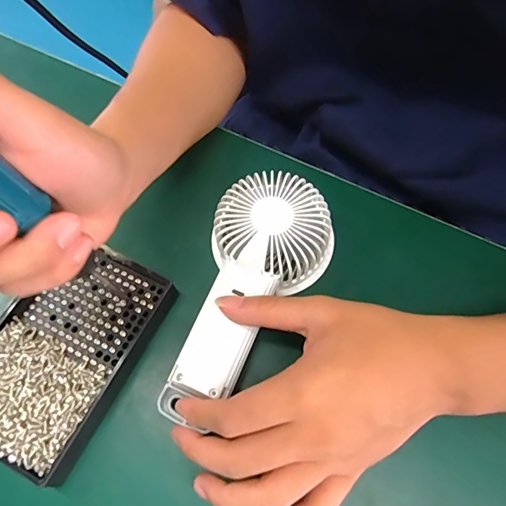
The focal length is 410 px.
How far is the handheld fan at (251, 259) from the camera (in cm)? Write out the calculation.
Edge pixels: (266, 171), (188, 426)
Real span ≈ 18.1 cm
Span in pixels = √((266 − 188)² + (426 − 171)²) = 267 px
Depth = focal length × real span / span in pixels = 410 × 18.1 / 267 = 27.8 cm
